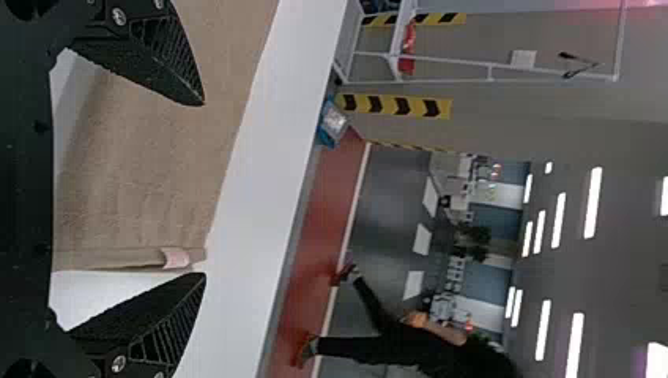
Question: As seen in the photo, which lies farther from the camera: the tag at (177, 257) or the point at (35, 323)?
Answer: the tag at (177, 257)

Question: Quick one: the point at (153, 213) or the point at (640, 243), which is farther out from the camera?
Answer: the point at (640, 243)

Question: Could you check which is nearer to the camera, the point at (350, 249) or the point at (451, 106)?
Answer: the point at (451, 106)

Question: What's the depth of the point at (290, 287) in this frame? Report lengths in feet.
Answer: 7.5 feet

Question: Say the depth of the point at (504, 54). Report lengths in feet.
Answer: 6.8 feet

